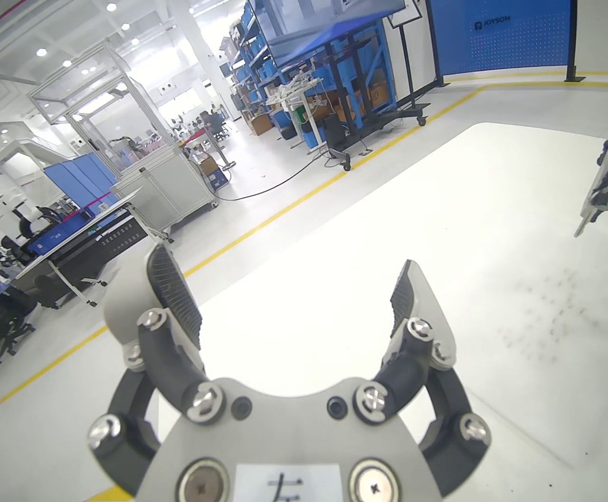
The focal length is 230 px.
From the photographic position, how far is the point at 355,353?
1.034 feet

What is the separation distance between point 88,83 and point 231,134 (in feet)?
16.628

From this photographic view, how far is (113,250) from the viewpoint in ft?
8.340

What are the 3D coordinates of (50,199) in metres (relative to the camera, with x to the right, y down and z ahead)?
(-5.964, -1.265, 5.111)

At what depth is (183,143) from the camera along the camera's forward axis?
306.5cm

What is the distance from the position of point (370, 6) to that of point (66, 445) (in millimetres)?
4096

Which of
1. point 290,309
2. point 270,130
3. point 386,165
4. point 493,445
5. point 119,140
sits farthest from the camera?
point 270,130

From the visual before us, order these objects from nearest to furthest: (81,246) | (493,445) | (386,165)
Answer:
1. (493,445)
2. (386,165)
3. (81,246)

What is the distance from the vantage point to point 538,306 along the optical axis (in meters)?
0.258

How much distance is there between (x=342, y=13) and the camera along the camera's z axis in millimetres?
1800

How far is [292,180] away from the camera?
2708 millimetres

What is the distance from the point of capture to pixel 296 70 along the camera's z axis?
12.335 ft

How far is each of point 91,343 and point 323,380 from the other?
2653 mm

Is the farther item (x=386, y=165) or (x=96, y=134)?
(x=96, y=134)

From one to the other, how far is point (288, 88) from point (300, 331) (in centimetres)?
334.0

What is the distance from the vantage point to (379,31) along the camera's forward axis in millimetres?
2331

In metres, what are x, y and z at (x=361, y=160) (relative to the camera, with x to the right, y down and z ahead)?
(0.675, -0.933, 2.313)

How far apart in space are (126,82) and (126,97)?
308 mm

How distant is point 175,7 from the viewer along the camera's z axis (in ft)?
14.115

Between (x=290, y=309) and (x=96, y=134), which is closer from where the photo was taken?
(x=290, y=309)

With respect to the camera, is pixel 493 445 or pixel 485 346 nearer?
pixel 493 445

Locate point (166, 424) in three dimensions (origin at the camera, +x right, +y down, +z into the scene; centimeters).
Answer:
(-20.7, 27.6, 34.6)

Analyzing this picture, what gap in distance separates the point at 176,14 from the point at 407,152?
19.455 feet
